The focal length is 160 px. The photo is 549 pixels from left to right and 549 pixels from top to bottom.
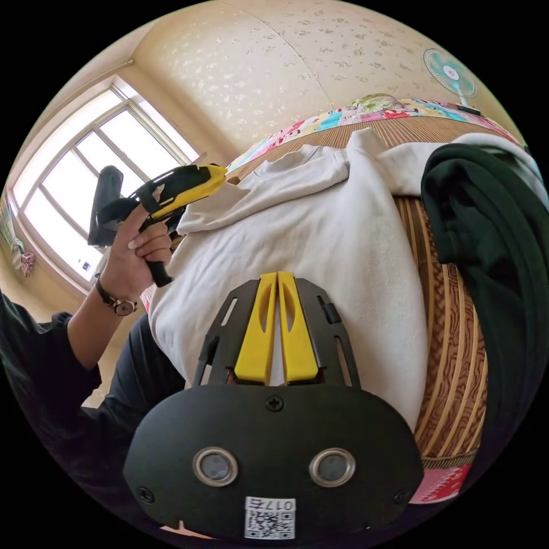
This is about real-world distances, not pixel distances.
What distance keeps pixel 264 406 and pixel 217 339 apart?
1.62 inches

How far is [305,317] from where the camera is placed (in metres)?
0.084

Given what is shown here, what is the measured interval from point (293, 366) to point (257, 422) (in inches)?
1.11

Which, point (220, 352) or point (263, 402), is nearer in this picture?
point (263, 402)

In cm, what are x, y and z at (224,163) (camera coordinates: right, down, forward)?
(-56.2, -128.7, 145.2)

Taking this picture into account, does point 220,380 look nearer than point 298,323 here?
Yes

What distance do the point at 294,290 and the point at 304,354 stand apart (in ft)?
0.148

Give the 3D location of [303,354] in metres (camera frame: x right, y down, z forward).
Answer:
(0.013, 0.033, 0.067)

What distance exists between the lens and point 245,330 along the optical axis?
0.078 metres

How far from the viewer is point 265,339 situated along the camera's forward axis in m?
0.073

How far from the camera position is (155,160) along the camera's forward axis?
1.082 meters

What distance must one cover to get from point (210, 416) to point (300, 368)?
4.0cm

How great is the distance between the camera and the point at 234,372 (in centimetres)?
6.2

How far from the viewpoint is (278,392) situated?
1.88 inches

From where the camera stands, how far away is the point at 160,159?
1115 mm

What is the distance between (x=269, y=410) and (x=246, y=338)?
3.6 cm

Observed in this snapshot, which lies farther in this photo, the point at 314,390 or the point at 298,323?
the point at 298,323

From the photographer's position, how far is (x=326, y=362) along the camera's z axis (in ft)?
0.205

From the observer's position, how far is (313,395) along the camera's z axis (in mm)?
46

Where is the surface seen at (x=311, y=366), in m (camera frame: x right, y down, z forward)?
(0.015, 0.036, 0.062)
